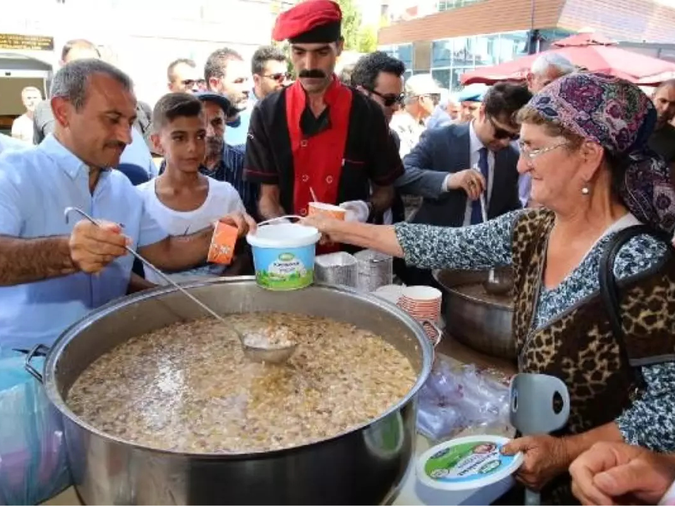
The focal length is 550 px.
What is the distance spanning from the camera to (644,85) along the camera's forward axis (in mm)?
8795

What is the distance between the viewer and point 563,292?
1429mm

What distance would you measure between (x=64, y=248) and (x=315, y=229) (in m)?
0.71

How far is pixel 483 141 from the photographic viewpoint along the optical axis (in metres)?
3.16

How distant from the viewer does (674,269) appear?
126cm

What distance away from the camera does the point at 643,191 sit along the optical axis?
134 cm

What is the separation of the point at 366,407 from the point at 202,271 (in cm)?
116

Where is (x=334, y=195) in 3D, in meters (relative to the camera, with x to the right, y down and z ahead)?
(-0.01, -0.30, 2.86)

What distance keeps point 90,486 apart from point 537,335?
3.60 feet

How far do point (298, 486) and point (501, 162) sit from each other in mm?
2678

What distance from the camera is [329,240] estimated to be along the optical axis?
2.12m

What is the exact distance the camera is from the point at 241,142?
4.10 m

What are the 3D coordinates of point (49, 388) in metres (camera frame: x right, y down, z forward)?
(-0.56, 0.26, 1.05)

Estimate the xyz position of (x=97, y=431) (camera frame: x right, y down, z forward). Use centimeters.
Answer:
(-41, 31, 93)

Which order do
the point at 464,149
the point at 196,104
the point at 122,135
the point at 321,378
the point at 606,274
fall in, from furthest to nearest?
the point at 464,149 → the point at 196,104 → the point at 122,135 → the point at 321,378 → the point at 606,274

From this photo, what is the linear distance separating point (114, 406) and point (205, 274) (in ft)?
3.02

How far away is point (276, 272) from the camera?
1596 millimetres

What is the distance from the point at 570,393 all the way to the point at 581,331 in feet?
0.54

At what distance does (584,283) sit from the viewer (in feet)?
4.52

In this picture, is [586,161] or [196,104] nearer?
[586,161]

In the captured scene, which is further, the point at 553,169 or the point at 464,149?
the point at 464,149

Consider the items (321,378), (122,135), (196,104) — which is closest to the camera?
(321,378)
